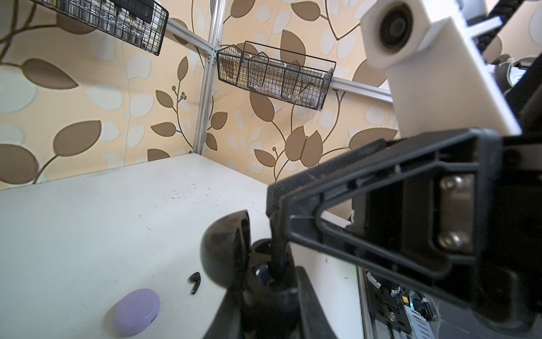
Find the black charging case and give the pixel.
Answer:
(225, 249)

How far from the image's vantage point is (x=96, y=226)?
1.168 feet

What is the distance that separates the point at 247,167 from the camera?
0.856 m

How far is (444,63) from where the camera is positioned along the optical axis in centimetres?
9.1

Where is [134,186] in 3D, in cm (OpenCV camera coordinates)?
(-36.3, 4.1, 50.3)

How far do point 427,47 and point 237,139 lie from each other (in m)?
0.790

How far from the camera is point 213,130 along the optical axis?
2.891ft

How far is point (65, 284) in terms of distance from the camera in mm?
257

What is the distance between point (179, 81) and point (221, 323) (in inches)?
31.48

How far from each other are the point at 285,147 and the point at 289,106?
148 millimetres

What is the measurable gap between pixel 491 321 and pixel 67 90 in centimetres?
69.4

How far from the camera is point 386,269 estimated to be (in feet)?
0.235

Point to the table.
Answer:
[88, 221]

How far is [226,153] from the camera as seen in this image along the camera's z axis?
2.882 feet

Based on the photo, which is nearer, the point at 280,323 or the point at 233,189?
the point at 280,323

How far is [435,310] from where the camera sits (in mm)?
396

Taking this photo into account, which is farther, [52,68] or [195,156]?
[195,156]

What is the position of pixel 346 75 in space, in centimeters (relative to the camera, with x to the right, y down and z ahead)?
(26.0, -30.1, 64.5)

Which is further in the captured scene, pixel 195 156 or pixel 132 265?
pixel 195 156
